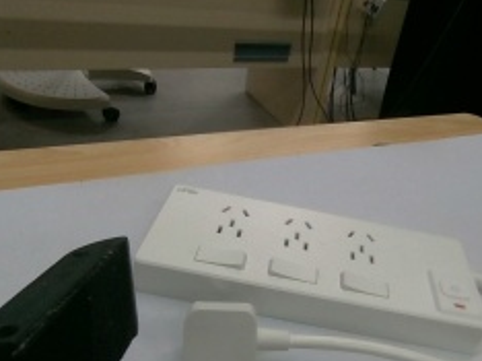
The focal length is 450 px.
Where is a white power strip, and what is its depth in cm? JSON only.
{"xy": [336, 273], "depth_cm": 27.6}
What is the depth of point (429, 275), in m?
0.290
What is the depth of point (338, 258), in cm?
28.7
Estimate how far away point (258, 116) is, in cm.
203.0
